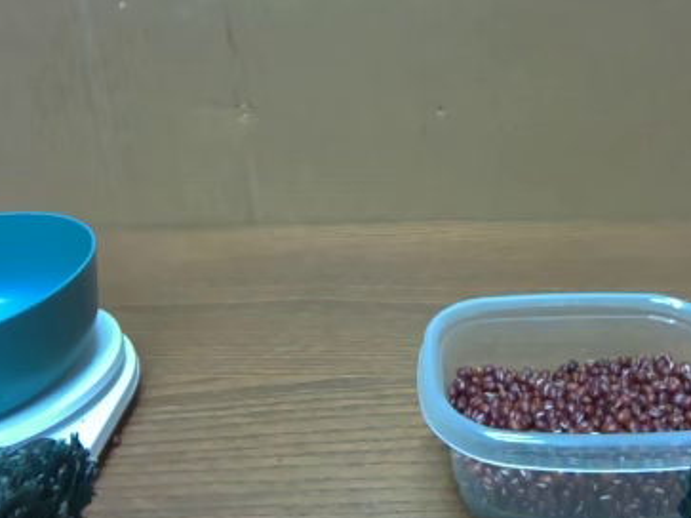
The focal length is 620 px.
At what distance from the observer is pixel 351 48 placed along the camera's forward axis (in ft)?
1.862

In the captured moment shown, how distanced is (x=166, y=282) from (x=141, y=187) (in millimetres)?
151

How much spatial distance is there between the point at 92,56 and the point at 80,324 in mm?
345

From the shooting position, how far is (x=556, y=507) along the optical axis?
0.269 meters

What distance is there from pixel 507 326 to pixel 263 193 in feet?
1.186

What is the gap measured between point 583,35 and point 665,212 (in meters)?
0.199

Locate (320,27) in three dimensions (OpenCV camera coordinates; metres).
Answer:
(-0.022, -0.211, 0.562)

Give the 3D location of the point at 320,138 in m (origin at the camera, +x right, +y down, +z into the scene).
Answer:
(-0.023, -0.119, 0.608)

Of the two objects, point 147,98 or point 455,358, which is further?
point 147,98

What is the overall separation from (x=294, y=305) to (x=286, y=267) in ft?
0.222

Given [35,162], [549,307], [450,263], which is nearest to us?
[549,307]

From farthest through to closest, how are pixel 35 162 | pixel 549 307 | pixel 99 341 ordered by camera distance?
pixel 35 162 → pixel 99 341 → pixel 549 307

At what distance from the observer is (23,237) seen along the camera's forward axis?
42.7 centimetres

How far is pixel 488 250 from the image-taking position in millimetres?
561

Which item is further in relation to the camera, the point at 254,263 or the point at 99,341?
the point at 254,263

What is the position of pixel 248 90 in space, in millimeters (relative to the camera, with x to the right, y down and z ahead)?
(-92, -161, 597)

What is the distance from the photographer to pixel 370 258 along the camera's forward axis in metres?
0.562

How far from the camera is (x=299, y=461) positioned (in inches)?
13.68

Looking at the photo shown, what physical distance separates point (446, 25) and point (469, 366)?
1.109 feet

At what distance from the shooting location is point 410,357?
0.426m

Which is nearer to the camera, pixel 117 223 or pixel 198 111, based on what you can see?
pixel 198 111

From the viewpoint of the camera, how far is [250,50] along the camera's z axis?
1.903ft

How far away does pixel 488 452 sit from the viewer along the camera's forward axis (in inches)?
9.90
